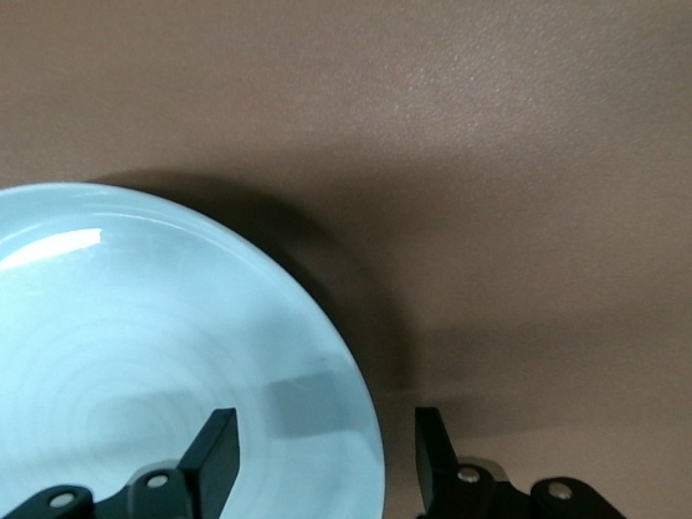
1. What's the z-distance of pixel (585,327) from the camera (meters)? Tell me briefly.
Pixel (585,327) sits 0.152 m from the camera.
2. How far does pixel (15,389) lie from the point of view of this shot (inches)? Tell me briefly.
Pixel (15,389) has a depth from the camera of 7.0 in.
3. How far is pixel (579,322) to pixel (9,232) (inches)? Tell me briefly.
The segment joining pixel (579,322) and pixel (9,232) has a length of 7.3 in.
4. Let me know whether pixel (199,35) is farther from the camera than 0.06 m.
yes
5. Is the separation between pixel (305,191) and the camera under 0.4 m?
yes
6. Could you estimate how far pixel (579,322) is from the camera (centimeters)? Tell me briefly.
The range from the camera to pixel (579,322) is 15.2 cm.
